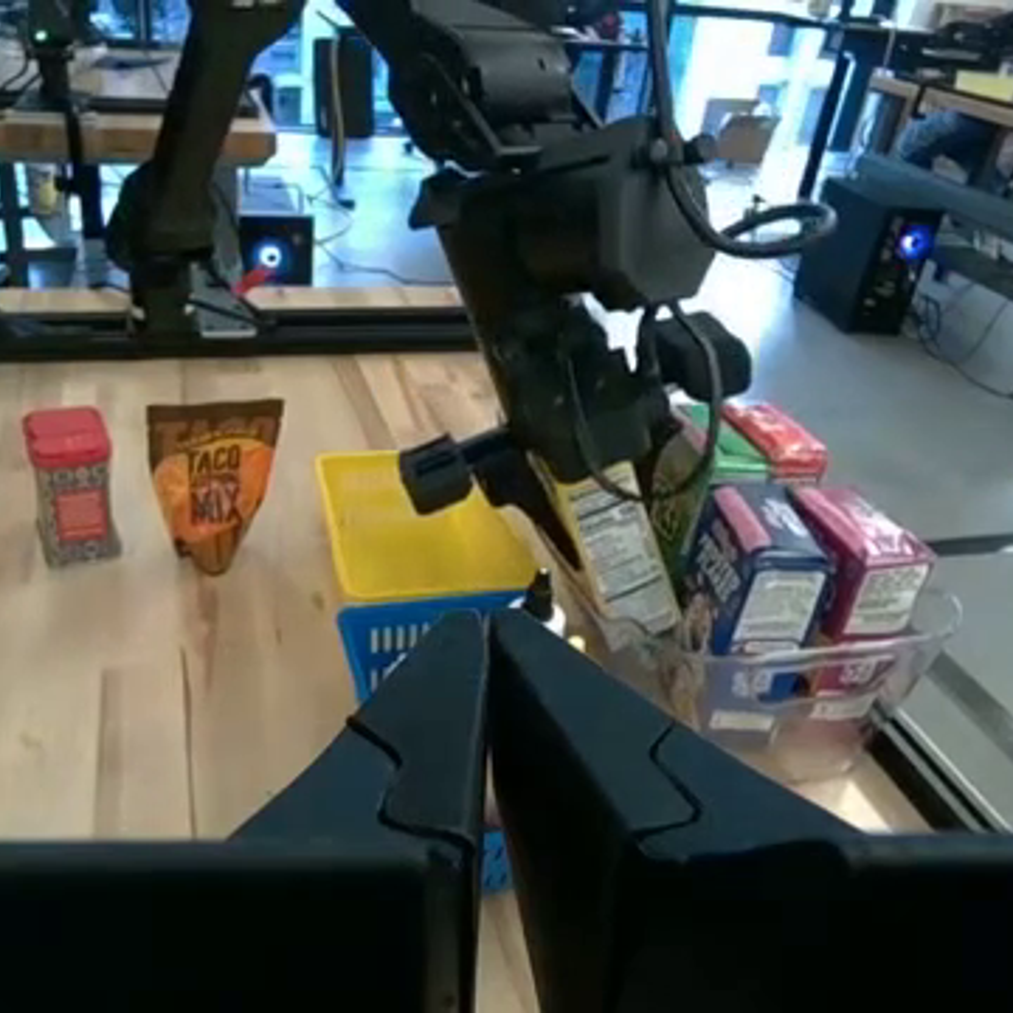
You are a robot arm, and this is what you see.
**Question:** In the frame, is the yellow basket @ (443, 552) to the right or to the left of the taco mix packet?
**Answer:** Right

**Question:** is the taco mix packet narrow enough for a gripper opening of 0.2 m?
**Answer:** Yes

